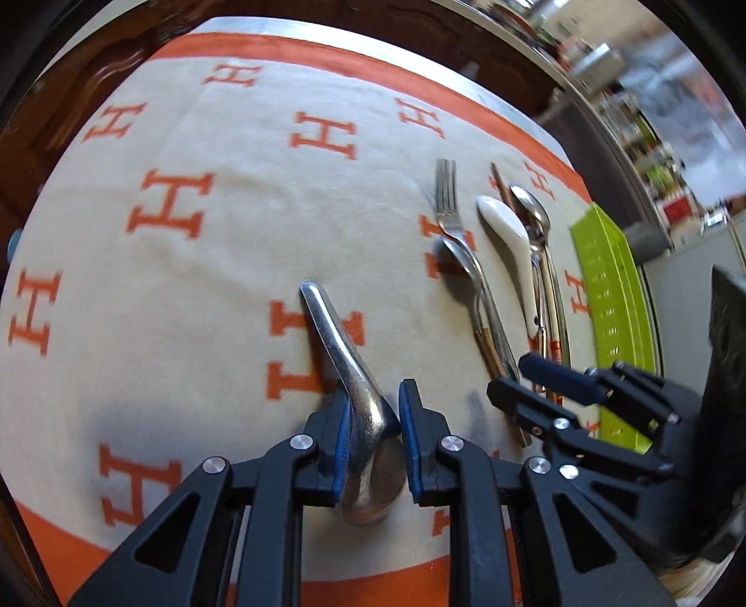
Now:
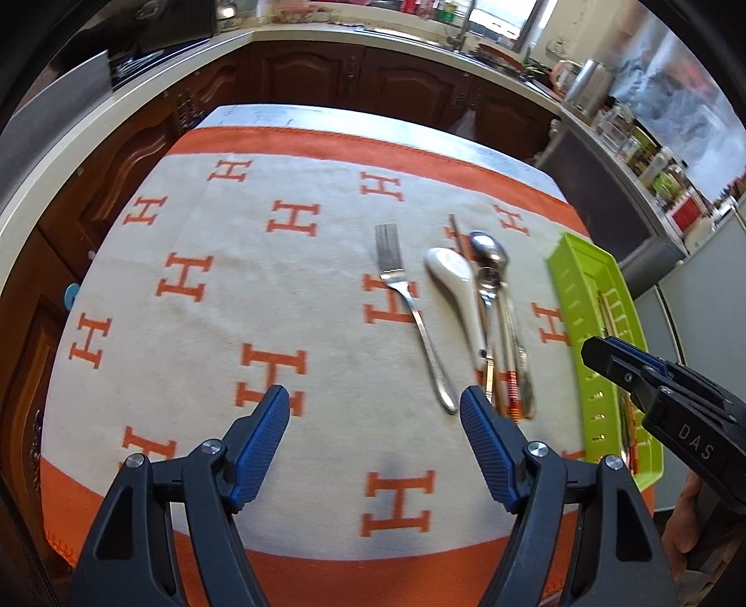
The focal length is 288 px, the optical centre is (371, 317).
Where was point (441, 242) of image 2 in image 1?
[489, 191]
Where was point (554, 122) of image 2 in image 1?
[556, 91]
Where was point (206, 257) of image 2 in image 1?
[204, 175]
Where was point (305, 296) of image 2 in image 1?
[353, 236]
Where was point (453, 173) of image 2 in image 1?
[484, 120]
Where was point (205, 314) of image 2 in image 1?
[207, 258]
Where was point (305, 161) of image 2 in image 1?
[329, 75]
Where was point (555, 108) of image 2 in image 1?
[561, 79]
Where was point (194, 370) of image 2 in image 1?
[195, 349]
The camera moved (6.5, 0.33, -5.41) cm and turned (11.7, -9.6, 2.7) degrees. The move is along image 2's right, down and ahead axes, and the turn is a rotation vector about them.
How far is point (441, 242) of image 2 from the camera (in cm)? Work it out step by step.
Match in image 1: (489, 191)
Lens distortion: too large to triangulate
Depth ≈ 27.2 cm
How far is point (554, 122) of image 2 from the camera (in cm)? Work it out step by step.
Match in image 1: (556, 91)
Lens distortion: too large to triangulate
Depth ≈ 71.4 cm
